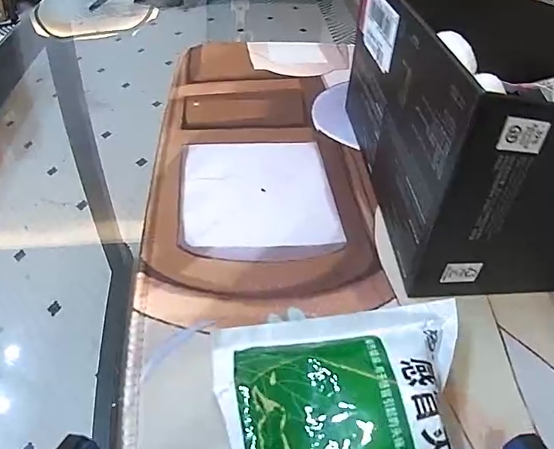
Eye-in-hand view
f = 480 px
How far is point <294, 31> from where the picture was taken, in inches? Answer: 12.7 inches.
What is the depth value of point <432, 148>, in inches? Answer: 5.0 inches.
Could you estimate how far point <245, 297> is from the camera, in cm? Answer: 14.6 centimetres.
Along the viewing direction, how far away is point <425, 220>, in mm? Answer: 133 millimetres.
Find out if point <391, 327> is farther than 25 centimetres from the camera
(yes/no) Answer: No.
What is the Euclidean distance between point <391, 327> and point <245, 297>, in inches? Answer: 1.8 inches.
